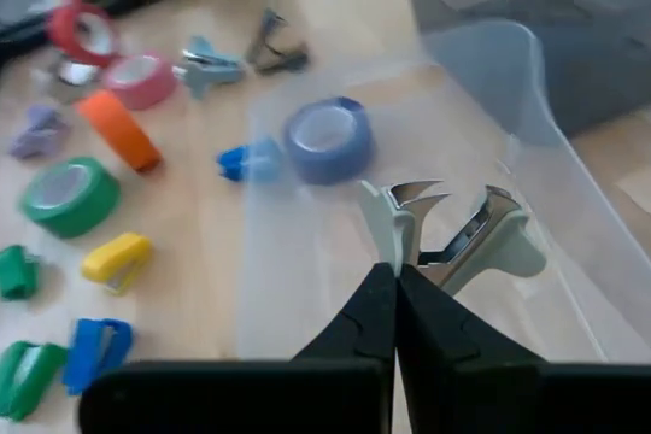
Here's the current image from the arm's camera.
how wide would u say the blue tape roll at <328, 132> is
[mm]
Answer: 58
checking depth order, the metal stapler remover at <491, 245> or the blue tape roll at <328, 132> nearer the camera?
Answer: metal stapler remover
